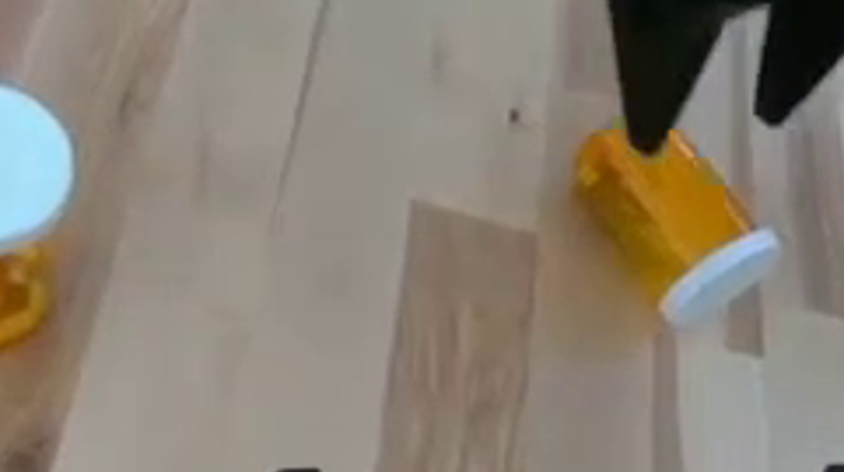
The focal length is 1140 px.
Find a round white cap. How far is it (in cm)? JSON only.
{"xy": [733, 270], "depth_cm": 37.2}
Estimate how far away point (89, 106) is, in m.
0.357
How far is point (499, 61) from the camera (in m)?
0.426
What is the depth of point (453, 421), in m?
0.351
